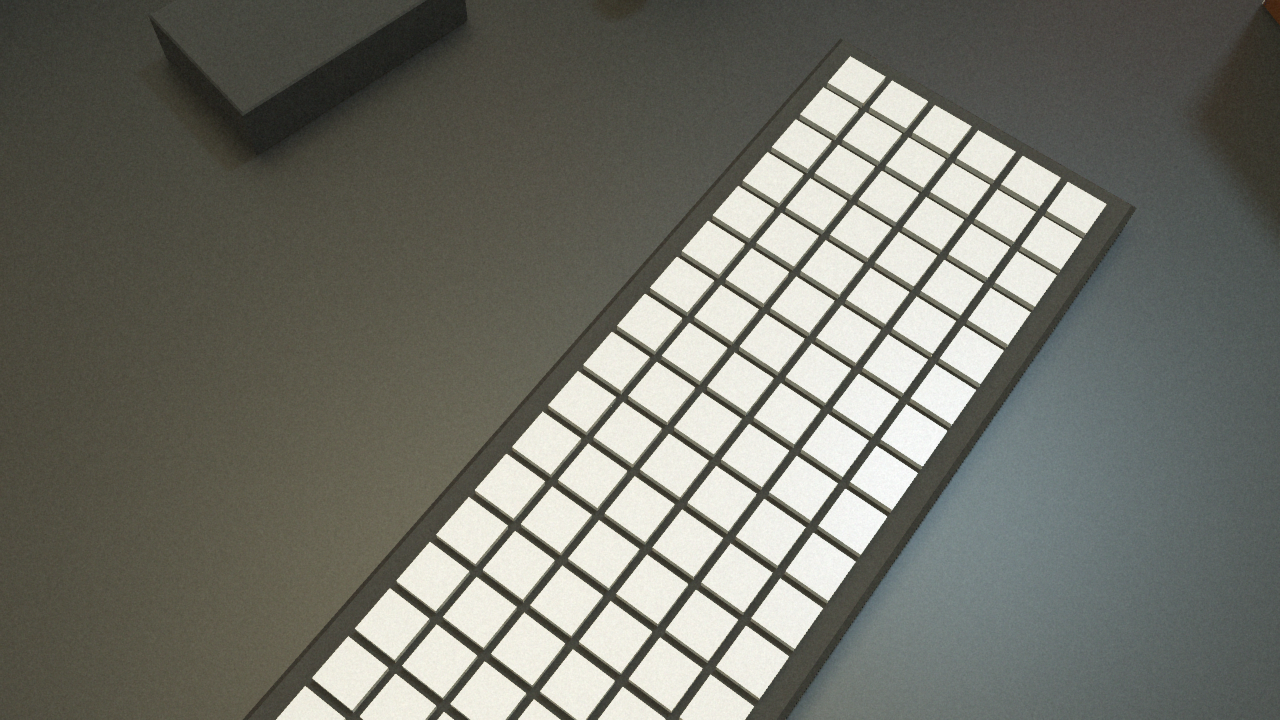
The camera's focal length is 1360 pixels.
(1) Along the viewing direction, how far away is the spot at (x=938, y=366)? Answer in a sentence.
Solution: The depth of the spot at (x=938, y=366) is 18.3 inches.
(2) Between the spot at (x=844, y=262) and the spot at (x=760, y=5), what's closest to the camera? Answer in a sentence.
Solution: Comparing the spot at (x=844, y=262) with the spot at (x=760, y=5), the nearer to the camera is the spot at (x=844, y=262).
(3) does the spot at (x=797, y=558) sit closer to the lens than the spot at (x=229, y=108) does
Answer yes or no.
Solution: Yes
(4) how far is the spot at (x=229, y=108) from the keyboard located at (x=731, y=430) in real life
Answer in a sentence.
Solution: The real-world distance between the keyboard located at (x=731, y=430) and the spot at (x=229, y=108) is approximately 8.7 inches.
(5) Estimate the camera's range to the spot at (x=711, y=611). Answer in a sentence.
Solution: Looking through the camera, the spot at (x=711, y=611) is about 16.6 inches away.
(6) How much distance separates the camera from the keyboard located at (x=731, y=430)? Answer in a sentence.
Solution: Measured from the camera, the keyboard located at (x=731, y=430) is 17.7 inches away.
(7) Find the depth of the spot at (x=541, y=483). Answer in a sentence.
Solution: The spot at (x=541, y=483) sits 17.3 inches from the camera.
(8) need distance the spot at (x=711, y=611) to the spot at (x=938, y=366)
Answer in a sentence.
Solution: The real-world distance between the spot at (x=711, y=611) and the spot at (x=938, y=366) is approximately 4.6 inches.
